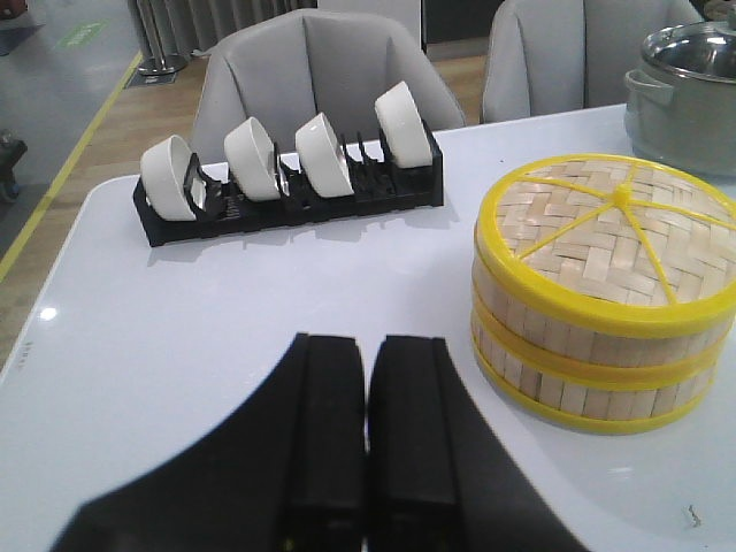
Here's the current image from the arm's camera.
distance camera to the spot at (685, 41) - 81.8 cm
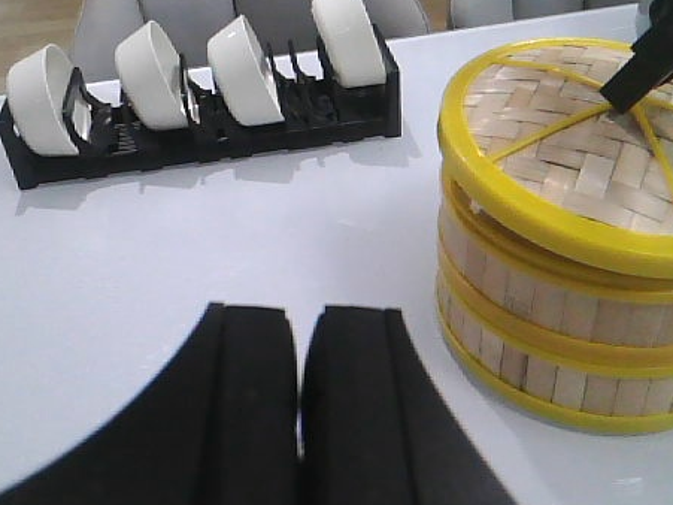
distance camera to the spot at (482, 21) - 102.3 cm
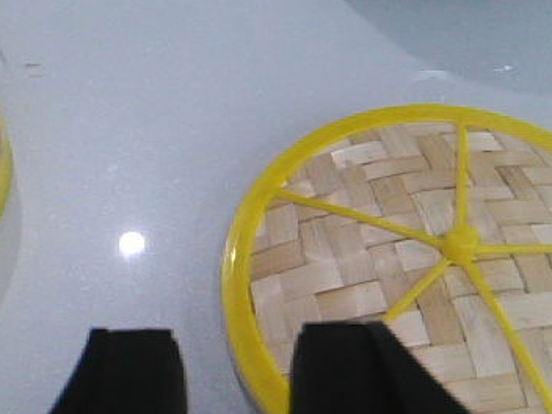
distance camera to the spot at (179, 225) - 41.6 cm
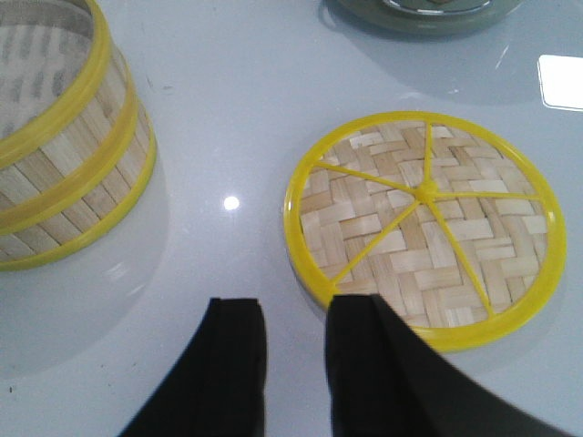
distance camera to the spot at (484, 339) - 31.3 cm
